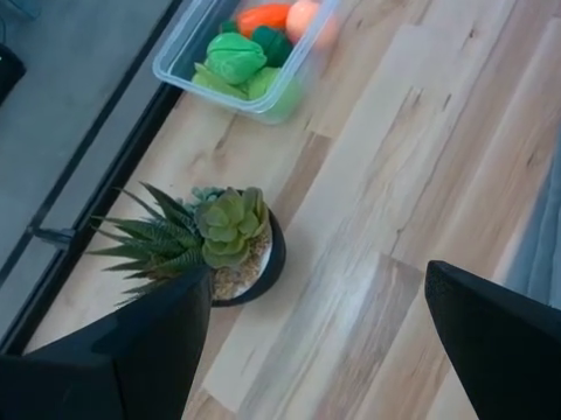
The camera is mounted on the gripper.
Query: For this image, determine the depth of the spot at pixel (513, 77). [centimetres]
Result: 33.7
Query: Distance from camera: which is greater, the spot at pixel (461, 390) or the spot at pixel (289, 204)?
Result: spot at pixel (289, 204)
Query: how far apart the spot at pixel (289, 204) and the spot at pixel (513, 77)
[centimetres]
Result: 23.4
